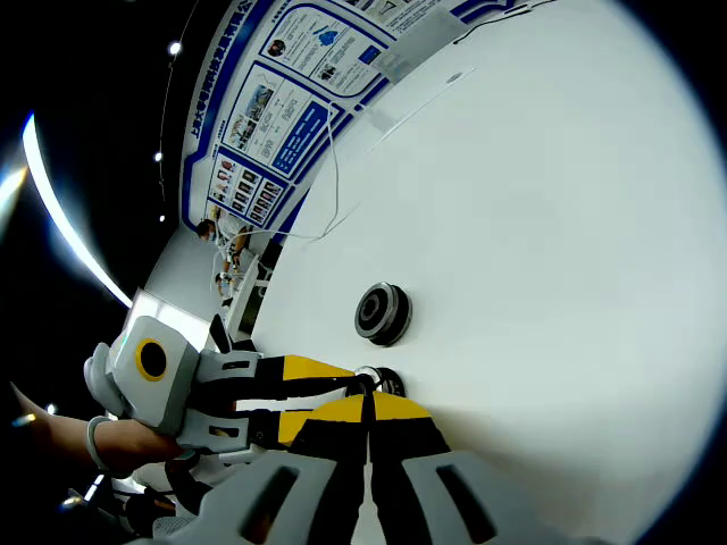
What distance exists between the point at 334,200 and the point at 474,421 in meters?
0.480

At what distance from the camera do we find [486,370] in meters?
0.101

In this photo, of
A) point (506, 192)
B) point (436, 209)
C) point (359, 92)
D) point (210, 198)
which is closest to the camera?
point (506, 192)

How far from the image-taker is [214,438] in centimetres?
10.1

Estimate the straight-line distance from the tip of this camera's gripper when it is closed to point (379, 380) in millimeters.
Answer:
7

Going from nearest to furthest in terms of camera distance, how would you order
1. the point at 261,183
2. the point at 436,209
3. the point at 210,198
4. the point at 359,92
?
the point at 436,209
the point at 359,92
the point at 261,183
the point at 210,198

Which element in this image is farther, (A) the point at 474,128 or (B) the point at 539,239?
(A) the point at 474,128

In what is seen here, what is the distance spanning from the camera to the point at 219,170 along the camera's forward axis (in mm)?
2501

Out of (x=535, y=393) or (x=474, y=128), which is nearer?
(x=535, y=393)

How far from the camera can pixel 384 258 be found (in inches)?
8.82

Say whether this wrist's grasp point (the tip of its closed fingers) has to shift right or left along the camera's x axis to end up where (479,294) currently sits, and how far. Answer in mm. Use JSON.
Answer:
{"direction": "right", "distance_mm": 59}

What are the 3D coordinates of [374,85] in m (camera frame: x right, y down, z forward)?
(0.056, -1.691, 1.572)

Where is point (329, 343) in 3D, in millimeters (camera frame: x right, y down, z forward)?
(-38, 64, 236)

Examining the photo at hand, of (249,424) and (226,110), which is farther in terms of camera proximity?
(226,110)

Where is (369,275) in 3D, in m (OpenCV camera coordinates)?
(0.002, -0.005, 0.233)

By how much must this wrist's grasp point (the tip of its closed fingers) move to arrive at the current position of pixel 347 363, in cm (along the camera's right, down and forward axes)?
(-2.2, 0.9, 7.1)

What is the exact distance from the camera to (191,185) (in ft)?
8.936

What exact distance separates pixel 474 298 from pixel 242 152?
9.988ft

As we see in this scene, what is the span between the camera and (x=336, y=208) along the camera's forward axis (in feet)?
1.396

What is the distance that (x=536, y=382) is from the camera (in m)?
0.078

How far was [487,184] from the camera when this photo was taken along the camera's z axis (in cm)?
15.1

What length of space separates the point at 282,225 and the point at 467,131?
11.644 ft

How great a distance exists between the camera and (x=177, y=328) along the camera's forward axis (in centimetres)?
318.7

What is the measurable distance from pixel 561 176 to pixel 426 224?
117mm

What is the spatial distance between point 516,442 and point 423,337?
86 millimetres

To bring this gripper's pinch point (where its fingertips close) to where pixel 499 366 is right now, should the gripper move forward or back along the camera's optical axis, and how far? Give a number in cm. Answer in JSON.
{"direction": "back", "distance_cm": 2.9}

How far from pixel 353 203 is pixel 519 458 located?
37.9 centimetres
